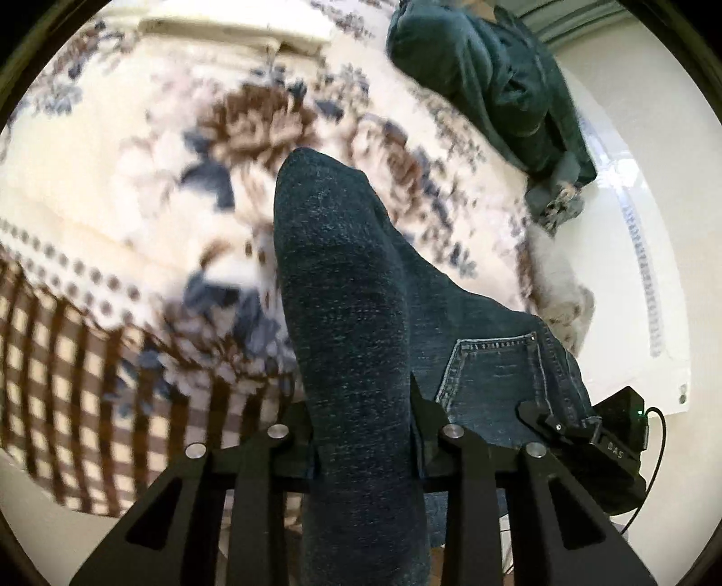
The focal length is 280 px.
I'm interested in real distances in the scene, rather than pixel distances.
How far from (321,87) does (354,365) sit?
0.419 metres

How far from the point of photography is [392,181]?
0.361 m

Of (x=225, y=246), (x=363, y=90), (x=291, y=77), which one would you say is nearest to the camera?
(x=225, y=246)

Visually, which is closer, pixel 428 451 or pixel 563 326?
pixel 428 451

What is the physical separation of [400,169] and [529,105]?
43.7 cm

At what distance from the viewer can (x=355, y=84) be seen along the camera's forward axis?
362 mm

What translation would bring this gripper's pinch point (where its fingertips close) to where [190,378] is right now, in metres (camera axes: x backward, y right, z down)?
(-0.044, -0.130, 0.021)

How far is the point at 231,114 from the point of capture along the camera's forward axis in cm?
23.0

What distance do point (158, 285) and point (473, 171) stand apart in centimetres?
58.9

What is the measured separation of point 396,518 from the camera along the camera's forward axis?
68 mm

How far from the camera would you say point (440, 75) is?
416 millimetres

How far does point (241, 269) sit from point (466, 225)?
382 mm

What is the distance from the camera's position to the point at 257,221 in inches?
9.44

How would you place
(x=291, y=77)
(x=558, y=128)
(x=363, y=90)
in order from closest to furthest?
1. (x=291, y=77)
2. (x=363, y=90)
3. (x=558, y=128)

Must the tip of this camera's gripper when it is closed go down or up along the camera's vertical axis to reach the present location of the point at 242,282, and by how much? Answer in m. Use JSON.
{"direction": "up", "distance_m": 0.052}

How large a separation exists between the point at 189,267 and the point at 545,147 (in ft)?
2.817

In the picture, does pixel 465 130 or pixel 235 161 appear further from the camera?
pixel 465 130

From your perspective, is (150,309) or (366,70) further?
(366,70)

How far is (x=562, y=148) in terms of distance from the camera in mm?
569

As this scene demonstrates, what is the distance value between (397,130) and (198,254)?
37.9 cm

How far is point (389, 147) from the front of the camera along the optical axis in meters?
0.376

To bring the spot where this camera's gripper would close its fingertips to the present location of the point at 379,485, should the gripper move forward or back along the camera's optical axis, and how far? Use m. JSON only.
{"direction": "back", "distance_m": 0.060}

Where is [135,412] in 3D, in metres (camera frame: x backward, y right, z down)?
(-0.139, -0.166, 0.079)

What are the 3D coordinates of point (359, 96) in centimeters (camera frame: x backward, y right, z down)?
(-36.4, -0.5, -34.4)

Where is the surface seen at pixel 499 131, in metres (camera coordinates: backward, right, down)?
(-0.530, 0.341, -0.432)

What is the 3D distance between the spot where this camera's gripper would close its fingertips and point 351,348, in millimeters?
49

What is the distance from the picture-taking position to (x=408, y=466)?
0.242ft
